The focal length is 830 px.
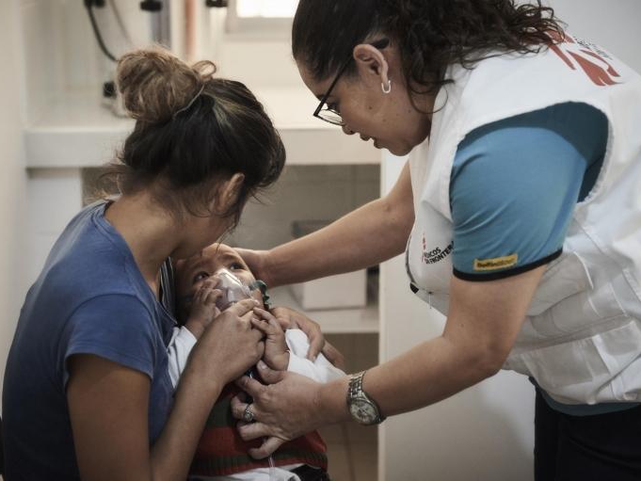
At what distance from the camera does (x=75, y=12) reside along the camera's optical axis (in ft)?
9.28

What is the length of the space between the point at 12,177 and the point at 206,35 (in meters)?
0.86

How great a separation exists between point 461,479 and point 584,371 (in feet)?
3.63

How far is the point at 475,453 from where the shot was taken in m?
2.33

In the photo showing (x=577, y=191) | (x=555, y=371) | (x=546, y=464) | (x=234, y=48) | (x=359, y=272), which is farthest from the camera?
(x=234, y=48)

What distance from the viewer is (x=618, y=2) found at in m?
2.04

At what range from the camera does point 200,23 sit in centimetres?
265

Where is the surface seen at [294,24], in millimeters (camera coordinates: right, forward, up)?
(-40, 1268, 328)

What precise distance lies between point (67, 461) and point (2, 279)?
0.95 meters

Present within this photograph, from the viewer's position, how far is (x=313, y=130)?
7.59 feet

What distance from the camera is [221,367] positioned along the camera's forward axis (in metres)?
1.40

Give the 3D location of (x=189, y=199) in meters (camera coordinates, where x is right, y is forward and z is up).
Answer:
(-0.21, 1.32, 0.07)

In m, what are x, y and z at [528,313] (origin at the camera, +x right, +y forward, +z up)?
(0.33, 1.34, -0.12)

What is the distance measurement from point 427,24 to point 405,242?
0.67 m

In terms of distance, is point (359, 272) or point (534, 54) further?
point (359, 272)

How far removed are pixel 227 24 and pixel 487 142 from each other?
2.26 meters

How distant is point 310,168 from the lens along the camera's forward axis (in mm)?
2822

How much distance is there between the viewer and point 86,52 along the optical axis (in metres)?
2.89

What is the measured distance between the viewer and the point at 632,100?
1.24m

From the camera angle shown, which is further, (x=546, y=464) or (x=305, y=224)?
(x=305, y=224)

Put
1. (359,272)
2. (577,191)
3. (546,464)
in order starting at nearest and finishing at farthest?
(577,191) → (546,464) → (359,272)

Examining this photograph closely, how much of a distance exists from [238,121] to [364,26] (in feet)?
0.82

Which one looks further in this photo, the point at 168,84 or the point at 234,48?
the point at 234,48
